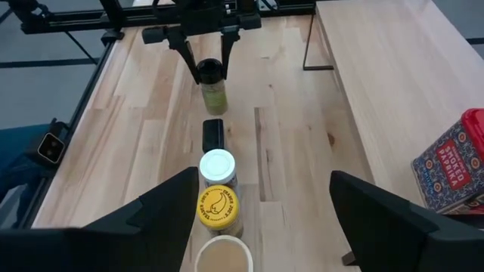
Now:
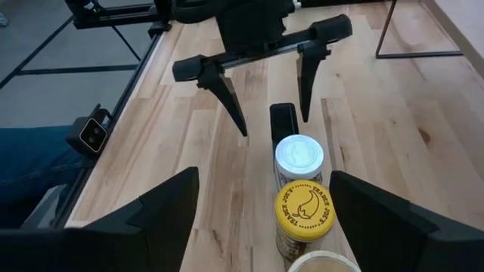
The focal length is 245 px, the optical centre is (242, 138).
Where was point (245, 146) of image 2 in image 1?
[189, 152]
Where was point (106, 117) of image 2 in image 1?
[63, 129]
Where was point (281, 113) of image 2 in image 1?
[211, 129]
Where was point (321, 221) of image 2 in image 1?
[226, 214]
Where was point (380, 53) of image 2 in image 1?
[306, 65]
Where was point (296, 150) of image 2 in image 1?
[214, 162]
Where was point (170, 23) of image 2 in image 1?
[122, 31]
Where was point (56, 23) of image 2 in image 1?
out of view
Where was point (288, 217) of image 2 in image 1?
[203, 213]
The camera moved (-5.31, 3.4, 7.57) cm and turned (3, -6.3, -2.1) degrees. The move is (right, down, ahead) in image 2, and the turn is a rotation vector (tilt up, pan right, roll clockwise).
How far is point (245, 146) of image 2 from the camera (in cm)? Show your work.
Same point in image 1: (189, 152)
Lens distortion: small
Without the rotation = (189, 152) rotated by (-3, 6.3, 2.1) degrees = (216, 163)
Shift in x = 216 - 245 = -29 px
Pixels from centre = 216 - 242 = -26 px
Depth = (focal length * move right - pixels from centre * move ahead) / shift = (245 * (-5.31) - (-26) * 7.57) / (-29) = (-1300.95 - (-196.82)) / (-29) = -1104.13 / (-29) = 38.1 cm
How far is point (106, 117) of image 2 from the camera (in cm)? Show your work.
Same point in image 1: (63, 129)
Lens distortion: small
Without the rotation = (63, 129) rotated by (-3, 6.3, 2.1) degrees = (102, 136)
Shift in y = 136 - 117 = 19 px
Pixels from centre = 136 - 138 = -2 px
Depth = (focal length * move down - pixels from centre * move ahead) / shift = (245 * 3.4 - (-2) * 7.57) / 19 = (833 - (-15.14)) / 19 = 848.14 / 19 = 44.6 cm
